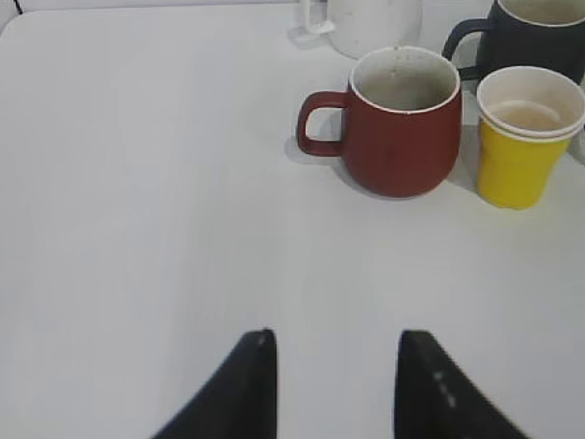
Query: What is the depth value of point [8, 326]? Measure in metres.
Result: Point [8, 326] appears at a camera distance of 0.415 m.
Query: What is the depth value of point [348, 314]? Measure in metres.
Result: Point [348, 314] appears at a camera distance of 0.408 m.
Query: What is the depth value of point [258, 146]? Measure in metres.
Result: Point [258, 146] appears at a camera distance of 0.522 m.
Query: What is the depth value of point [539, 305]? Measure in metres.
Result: Point [539, 305] appears at a camera distance of 0.405 m.
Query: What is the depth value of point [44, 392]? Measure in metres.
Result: Point [44, 392] appears at a camera distance of 0.383 m.
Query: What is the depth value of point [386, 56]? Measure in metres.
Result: Point [386, 56] appears at a camera distance of 0.475 m.
